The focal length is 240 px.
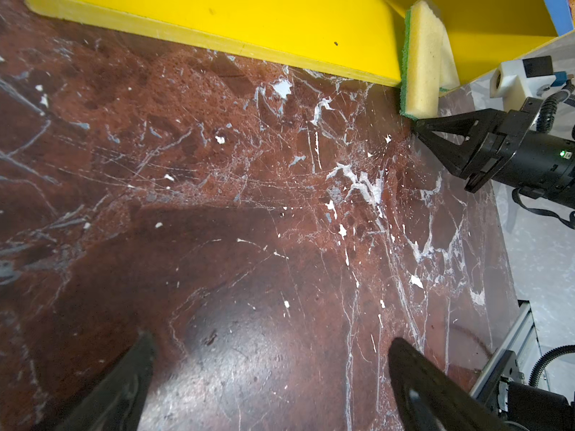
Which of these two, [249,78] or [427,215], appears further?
[427,215]

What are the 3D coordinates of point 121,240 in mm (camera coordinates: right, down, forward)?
(-82, 11, 114)

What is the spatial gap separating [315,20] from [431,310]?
31.6 cm

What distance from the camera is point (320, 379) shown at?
180mm

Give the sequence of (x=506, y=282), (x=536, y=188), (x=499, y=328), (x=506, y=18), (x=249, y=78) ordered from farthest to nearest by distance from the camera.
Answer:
(x=506, y=282) → (x=499, y=328) → (x=506, y=18) → (x=536, y=188) → (x=249, y=78)

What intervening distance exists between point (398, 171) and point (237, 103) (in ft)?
0.706

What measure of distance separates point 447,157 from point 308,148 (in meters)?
0.211

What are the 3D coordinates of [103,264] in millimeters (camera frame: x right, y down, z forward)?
(-87, 22, 108)

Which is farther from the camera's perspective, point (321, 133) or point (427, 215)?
point (427, 215)

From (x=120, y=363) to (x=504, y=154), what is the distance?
1.124ft

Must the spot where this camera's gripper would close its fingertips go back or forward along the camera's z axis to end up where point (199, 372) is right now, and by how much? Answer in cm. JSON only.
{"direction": "forward", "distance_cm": 3.4}

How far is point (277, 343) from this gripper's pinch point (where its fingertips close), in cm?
7.3

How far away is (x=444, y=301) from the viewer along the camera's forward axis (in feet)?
1.068

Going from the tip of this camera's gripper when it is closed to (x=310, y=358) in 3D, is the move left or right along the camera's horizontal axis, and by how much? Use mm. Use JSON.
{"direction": "right", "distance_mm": 24}

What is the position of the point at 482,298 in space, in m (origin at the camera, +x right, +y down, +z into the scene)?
(0.311, 0.124, 0.413)

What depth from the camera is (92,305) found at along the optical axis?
10.3 cm

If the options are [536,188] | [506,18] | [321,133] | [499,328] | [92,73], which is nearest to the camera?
[92,73]

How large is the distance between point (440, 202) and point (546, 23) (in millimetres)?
236

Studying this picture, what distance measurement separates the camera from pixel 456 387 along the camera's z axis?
0.072 m

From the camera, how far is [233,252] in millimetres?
151

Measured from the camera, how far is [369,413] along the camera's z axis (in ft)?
0.680

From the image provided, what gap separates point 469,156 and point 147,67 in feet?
1.070

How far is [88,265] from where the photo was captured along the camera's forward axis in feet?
0.343

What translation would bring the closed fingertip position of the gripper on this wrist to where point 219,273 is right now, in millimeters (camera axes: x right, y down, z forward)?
(-33, -18, 49)

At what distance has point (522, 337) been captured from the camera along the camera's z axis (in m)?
0.507

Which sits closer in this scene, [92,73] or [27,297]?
[27,297]

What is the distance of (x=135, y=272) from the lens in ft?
0.380
